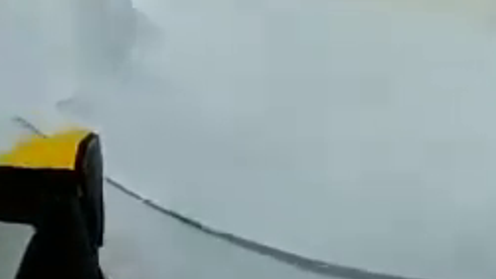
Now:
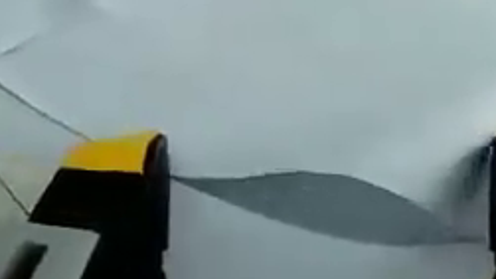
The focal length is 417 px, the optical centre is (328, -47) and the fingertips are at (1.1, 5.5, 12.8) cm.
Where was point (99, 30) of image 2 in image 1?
[151, 90]
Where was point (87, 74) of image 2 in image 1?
[143, 135]
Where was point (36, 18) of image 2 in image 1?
[80, 72]
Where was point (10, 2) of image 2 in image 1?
[53, 54]
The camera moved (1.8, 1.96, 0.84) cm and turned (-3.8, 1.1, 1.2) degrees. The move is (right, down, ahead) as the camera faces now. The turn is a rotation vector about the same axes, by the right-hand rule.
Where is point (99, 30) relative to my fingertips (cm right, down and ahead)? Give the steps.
Same point in image 1: (151, 90)
Lens distortion: too large to triangulate
Depth ≈ 17.7 cm
Right of the camera ≈ -11.0 cm
Down from the camera ≈ 3.7 cm
From the fingertips = (right, down, depth) - fingertips = (-11.0, 3.7, 17.7) - (1.1, 5.5, 12.8) = (-12.1, -1.8, 4.9) cm
If I closed now, would that point be between the fingertips? no
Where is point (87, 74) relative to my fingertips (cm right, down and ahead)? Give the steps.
Same point in image 1: (143, 135)
Lens distortion: too large to triangulate
Depth ≈ 14.9 cm
Right of the camera ≈ -10.1 cm
Down from the camera ≈ 5.1 cm
From the fingertips = (right, down, depth) - fingertips = (-10.1, 5.1, 14.9) - (1.1, 5.5, 12.8) = (-11.2, -0.4, 2.1) cm
If I closed now, would that point be between the fingertips? no
